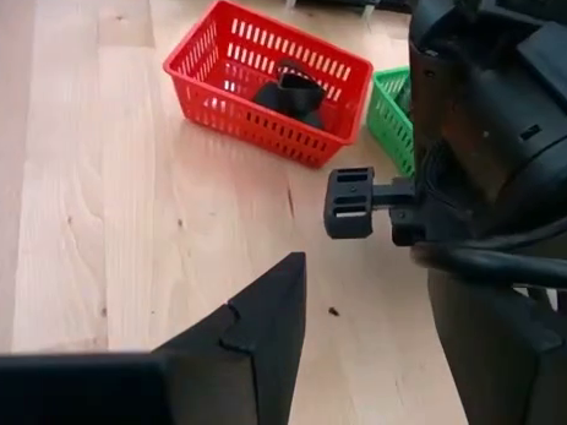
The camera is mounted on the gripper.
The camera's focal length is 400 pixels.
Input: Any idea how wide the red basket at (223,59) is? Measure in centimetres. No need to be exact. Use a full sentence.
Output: The true width of the red basket at (223,59) is 16 cm.
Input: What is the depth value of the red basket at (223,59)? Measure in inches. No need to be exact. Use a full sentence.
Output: The red basket at (223,59) sits 15 in from the camera.
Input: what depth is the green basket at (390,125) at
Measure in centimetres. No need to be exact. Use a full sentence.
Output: From the lens, the green basket at (390,125) is about 38 cm away.
